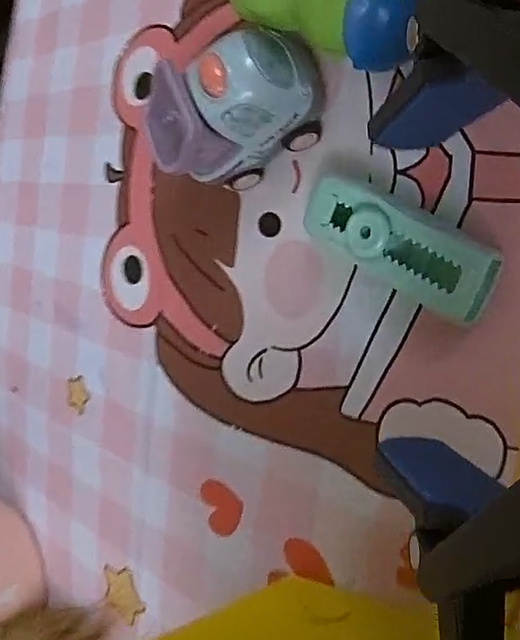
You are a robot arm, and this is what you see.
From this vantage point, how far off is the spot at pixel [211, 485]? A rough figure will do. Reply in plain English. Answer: The spot at pixel [211, 485] lies at roughly 263 mm from the camera.
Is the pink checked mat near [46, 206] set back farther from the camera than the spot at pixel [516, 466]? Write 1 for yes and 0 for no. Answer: 1
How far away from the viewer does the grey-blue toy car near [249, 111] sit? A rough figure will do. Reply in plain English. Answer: The distance from the camera to the grey-blue toy car near [249, 111] comes out to 199 mm.
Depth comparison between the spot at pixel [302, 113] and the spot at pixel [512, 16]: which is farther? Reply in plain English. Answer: Depth comparison of the spot at pixel [302, 113] and the spot at pixel [512, 16]: the farther is the spot at pixel [302, 113].
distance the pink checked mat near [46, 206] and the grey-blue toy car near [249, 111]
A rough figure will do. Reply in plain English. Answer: From the pink checked mat near [46, 206] to the grey-blue toy car near [249, 111] it is 180 mm.
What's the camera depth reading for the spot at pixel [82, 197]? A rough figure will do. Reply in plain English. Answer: Along the camera's viewing axis, the spot at pixel [82, 197] is 315 mm out.
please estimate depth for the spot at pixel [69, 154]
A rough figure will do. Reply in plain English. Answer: By my estimate, the spot at pixel [69, 154] is 323 mm from the camera.
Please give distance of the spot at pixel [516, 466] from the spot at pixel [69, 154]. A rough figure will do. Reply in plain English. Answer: A string stretched from the spot at pixel [516, 466] to the spot at pixel [69, 154] would measure 264 mm.
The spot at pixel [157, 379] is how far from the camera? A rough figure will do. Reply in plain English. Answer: The distance from the camera to the spot at pixel [157, 379] comes out to 282 mm.
